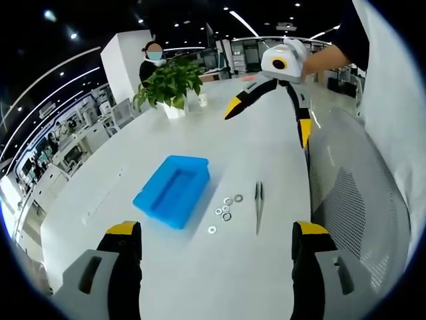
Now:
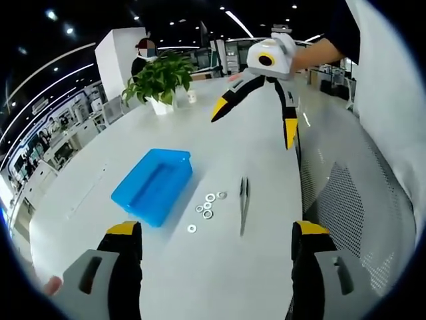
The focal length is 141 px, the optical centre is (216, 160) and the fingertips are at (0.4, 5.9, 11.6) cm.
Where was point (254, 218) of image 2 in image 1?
[268, 220]
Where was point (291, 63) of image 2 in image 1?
[303, 66]
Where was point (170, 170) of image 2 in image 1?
[188, 176]
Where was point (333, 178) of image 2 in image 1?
[339, 182]
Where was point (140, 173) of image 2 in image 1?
[159, 179]
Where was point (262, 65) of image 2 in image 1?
[276, 69]
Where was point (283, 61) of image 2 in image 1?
[295, 64]
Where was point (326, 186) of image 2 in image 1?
[332, 189]
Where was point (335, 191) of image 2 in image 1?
[340, 195]
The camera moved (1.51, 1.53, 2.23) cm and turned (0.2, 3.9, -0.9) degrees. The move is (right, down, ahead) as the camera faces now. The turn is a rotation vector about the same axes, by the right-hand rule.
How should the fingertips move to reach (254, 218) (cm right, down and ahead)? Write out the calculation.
Match in image 1: (268, 220)
Lens distortion: too large to triangulate
Depth by eye: about 21.8 cm
Right of the camera: about 6.4 cm
Down from the camera: about 9.8 cm
From the fingertips = (right, down, depth) - fingertips = (6.4, 9.8, 21.8) - (0.4, 5.9, 11.6) = (6.0, 3.9, 10.2) cm
Between the fingers? no
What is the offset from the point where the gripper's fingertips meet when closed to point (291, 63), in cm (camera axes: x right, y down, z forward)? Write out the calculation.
Match in image 1: (303, 66)
Lens distortion: too large to triangulate
Depth by eye: about 17.1 cm
Right of the camera: about 12.9 cm
Down from the camera: about -16.6 cm
From the fingertips = (right, down, depth) - fingertips = (12.9, -16.6, 17.1) - (0.4, 5.9, 11.6) = (12.5, -22.5, 5.5) cm
Between the fingers? no
